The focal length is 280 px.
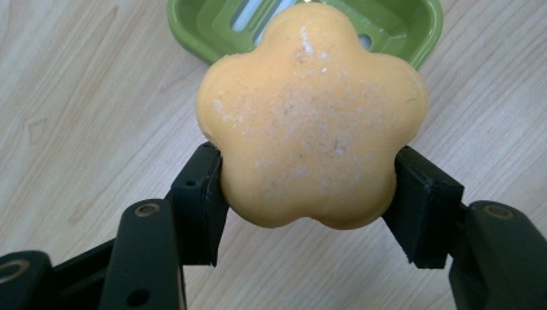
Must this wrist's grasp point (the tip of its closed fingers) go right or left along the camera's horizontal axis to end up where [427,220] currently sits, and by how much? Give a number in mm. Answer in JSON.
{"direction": "right", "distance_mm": 30}

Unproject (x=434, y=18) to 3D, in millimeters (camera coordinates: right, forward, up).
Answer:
(80, 137, 67)

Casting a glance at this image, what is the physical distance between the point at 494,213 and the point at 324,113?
0.049m

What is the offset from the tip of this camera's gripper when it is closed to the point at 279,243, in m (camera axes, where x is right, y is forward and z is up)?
(-0.006, 0.078, -0.054)

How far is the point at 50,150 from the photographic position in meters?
0.197

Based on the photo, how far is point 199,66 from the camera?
7.21 inches

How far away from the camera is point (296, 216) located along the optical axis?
0.082 meters

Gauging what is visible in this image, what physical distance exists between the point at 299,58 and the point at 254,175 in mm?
34

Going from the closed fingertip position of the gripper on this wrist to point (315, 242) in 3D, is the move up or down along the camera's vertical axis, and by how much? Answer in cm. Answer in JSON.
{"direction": "down", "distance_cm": 5.2}

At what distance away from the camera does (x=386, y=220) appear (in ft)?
0.305

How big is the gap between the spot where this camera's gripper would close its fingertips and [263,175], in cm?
3.7

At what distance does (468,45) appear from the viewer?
17.0 cm

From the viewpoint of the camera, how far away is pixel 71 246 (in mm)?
201

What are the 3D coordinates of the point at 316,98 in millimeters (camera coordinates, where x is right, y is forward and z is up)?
(12, 75, 15)

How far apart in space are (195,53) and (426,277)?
202mm

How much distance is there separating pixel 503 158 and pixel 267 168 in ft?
0.577

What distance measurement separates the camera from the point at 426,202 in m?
0.072

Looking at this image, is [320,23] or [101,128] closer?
[320,23]

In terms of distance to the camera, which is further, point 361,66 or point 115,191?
point 115,191

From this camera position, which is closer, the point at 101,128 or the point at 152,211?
the point at 152,211

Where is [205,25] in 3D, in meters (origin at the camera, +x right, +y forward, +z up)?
(-0.040, 0.168, 0.078)

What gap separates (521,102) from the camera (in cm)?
17.1

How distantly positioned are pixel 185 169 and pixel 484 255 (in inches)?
2.93

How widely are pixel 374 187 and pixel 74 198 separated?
209 mm

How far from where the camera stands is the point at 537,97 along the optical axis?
0.170m
